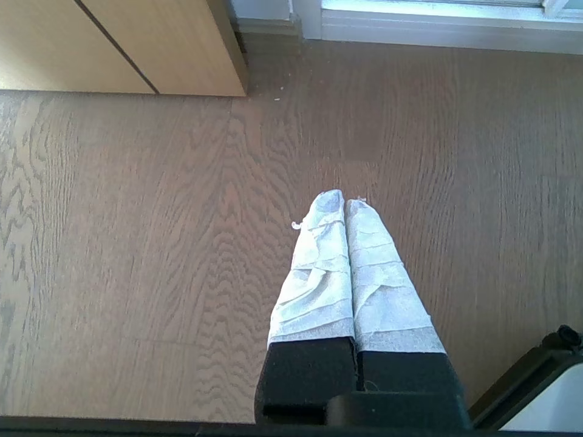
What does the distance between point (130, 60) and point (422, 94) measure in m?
0.47

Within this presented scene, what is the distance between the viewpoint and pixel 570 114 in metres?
0.66

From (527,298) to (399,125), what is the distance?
0.35 metres

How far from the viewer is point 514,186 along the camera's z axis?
64.2 centimetres

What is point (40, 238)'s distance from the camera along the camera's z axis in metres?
0.68

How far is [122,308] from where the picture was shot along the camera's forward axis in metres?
0.65

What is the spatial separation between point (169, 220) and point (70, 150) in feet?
0.73

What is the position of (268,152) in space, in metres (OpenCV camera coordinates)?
(-0.039, -0.113, 0.683)

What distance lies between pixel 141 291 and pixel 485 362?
1.816 ft

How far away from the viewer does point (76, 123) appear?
0.72m

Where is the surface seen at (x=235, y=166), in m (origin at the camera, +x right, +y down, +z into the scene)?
(-0.094, -0.088, 0.682)

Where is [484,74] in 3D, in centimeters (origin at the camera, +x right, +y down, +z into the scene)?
(33.6, -25.1, 68.2)

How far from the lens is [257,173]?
67.7 cm

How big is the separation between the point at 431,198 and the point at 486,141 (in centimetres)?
13.8

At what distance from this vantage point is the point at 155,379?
628mm

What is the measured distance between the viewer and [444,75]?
0.69 meters

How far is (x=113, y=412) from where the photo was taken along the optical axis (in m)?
0.62

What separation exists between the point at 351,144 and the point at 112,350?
517 mm
